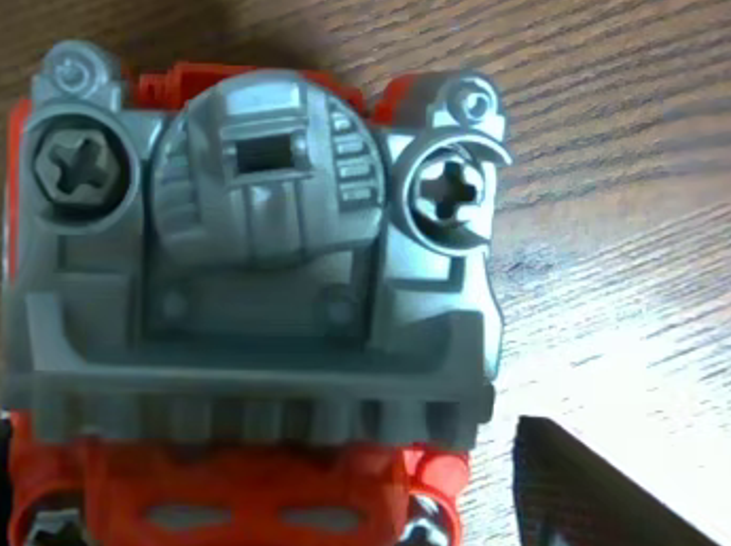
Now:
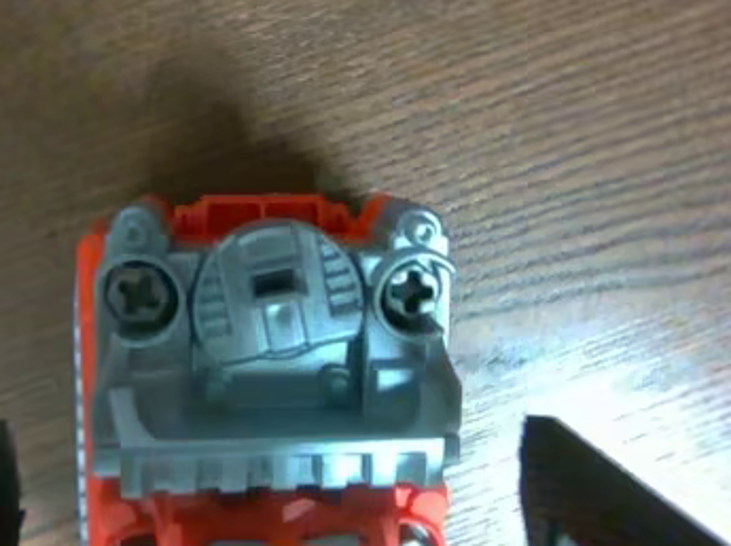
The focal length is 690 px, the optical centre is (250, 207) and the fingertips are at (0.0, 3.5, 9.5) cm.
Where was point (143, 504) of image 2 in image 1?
[67, 451]
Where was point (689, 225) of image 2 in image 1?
out of view
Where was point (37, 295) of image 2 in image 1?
out of view
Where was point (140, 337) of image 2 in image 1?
[76, 224]
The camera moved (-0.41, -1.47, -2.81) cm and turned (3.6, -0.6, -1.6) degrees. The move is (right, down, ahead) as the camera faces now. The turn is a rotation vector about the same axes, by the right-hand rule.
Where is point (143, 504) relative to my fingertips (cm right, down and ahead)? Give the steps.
In image 1: (67, 451)
Lens distortion: small
Corrected for the turn = (67, 451) rotated by (-3.6, 0.6, 1.6) degrees = (63, 495)
Parallax in x = 63 − 143 = -80 px
Pixels from centre = 63 − 250 = -187 px
Depth = (focal length × move right − pixels from centre × move ahead) / parallax = (690 × (-0.41) − (-187) × (-2.81)) / (-80) = (-282.9 − 525.47) / (-80) = -808.37 / (-80) = 10.1 cm
Right of the camera = (x − centre x) × depth / focal length = (143 − 250) × 10.1 / 690 = -1.6 cm
Down from the camera = (y − centre y) × depth / focal length = (504 − 207) × 10.1 / 690 = 4.3 cm
From the fingertips = (right, down, depth) − fingertips = (-1.6, 4.3, 10.1) − (0.0, 3.5, 9.5) = (-1.6, 0.8, 0.6) cm
Between the fingers? maybe
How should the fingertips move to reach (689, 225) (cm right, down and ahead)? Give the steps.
In image 1: out of view, so can't triangulate
Depth by eye ≈ 16.4 cm
Right of the camera ≈ 10.6 cm
Down from the camera ≈ 0.4 cm
From the fingertips = (right, down, depth) − fingertips = (10.6, 0.4, 16.4) − (0.0, 3.5, 9.5) = (10.6, -3.1, 6.9) cm
Between the fingers? no
